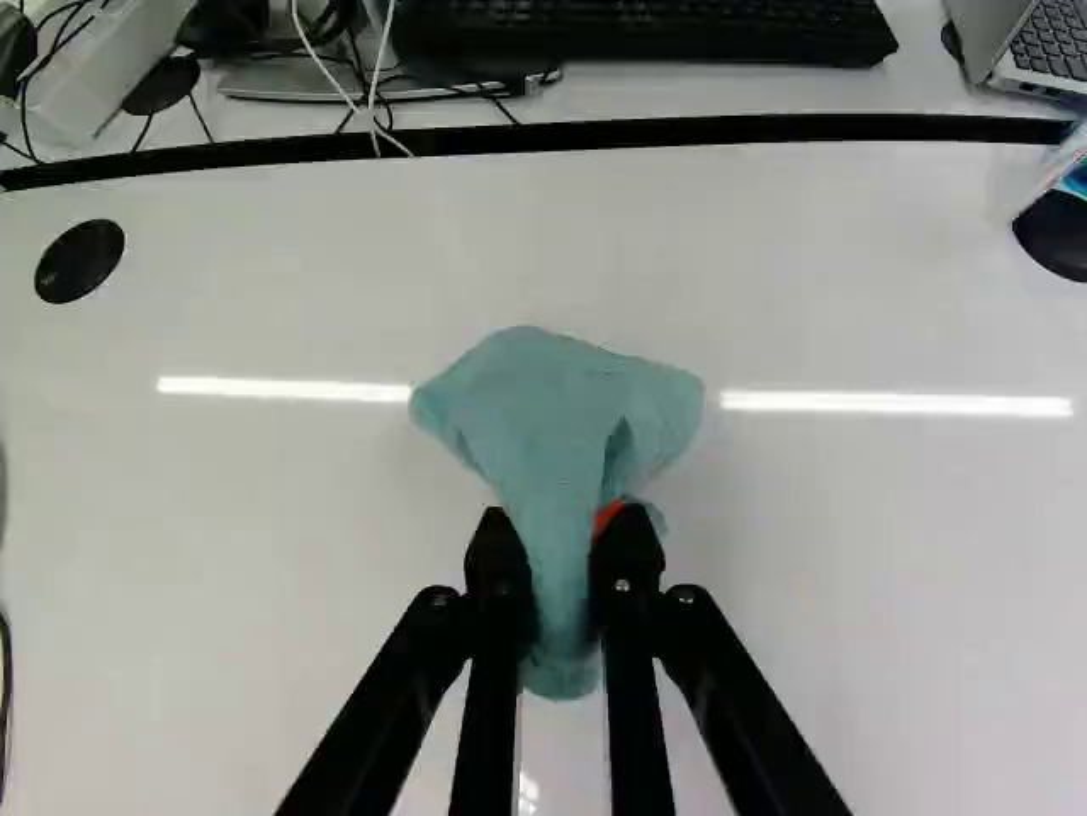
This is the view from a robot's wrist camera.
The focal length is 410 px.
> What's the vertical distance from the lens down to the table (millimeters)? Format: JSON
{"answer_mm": 263}
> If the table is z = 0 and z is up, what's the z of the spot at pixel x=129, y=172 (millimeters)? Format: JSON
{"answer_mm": 0}
